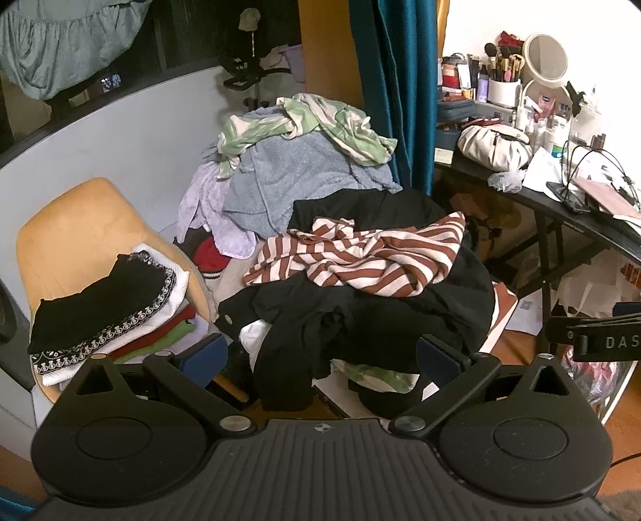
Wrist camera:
The real-world distance between the striped shirt seen at (361, 257) and the spot at pixel (284, 67) is approximately 172.9 centimetres.
Of the spot at pixel (553, 106) and the striped shirt seen at (361, 257), the one farther from the camera is the spot at pixel (553, 106).
From the lens, the spot at pixel (551, 125) is about 71.6 centimetres away.
From the lens, the spot at pixel (298, 295) is about 52.0 centimetres away.
The range offset of the spot at pixel (284, 67) beyond the spot at pixel (361, 245) is 111.5 centimetres.
The z-distance from the camera to the spot at pixel (232, 509) is 3.5 centimetres.
